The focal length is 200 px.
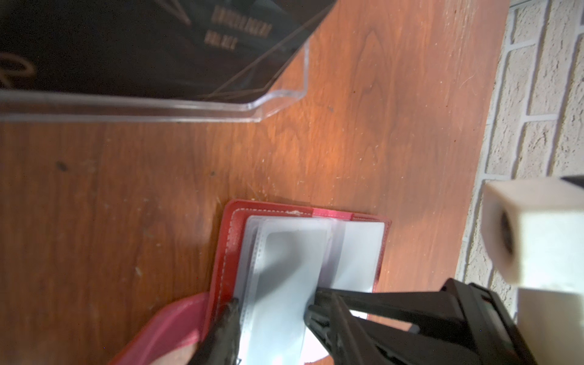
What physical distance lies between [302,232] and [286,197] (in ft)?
0.067

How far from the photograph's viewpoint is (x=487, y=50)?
13.97 inches

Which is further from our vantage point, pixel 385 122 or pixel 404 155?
pixel 404 155

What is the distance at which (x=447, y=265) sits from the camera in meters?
0.413

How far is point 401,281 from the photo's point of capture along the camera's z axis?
25.7cm

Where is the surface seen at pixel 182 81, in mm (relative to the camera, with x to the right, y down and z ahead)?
(-30, -29, 58)

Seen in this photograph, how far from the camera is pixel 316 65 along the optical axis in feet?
0.383

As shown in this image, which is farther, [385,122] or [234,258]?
[385,122]

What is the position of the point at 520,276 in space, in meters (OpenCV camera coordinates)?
(0.078, 0.027, 0.068)

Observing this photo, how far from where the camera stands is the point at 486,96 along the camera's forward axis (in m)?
0.406

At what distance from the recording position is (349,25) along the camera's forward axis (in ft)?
0.424

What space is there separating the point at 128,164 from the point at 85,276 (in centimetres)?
3.7

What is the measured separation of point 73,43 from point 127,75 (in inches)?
0.42

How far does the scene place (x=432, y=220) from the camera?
11.79 inches

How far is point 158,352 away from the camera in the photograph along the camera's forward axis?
8.3cm

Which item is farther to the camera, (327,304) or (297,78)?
(327,304)

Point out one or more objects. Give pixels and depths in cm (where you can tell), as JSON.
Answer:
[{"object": "card holder", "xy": [227, 252], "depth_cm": 9.5}, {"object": "clear tray", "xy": [158, 107]}]

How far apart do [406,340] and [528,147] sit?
58.2 centimetres
